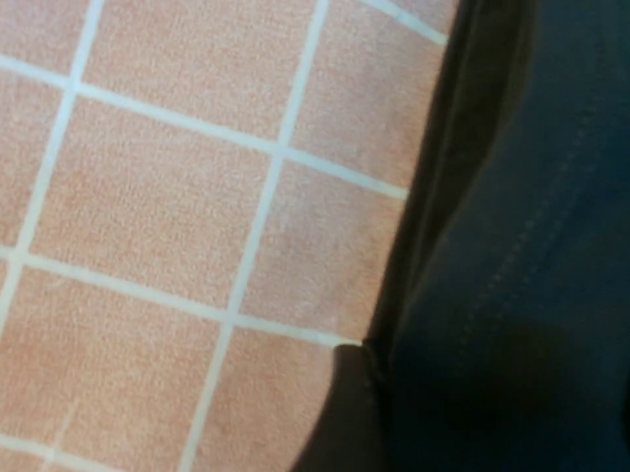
I'd like to know the distance between point 154,313 and point 348,184. Report lengths in inches. A rough figure will do.
About 2 inches.

I'd like to know the distance between point 570,298 and point 77,408. Report lengths in inches. A rough figure will do.
About 5 inches.

I'd like to know the distance between point 194,253 and point 275,33. Report lengths in inches. A rough figure will do.
About 2 inches.

what is distance of point 570,298 to the camera
Report lengths in inches. A rough figure will do.
Roughly 5 inches from the viewpoint.

Give me the depth of point 275,33. Report lengths in inches. A rough figure will do.
Roughly 6 inches from the viewpoint.

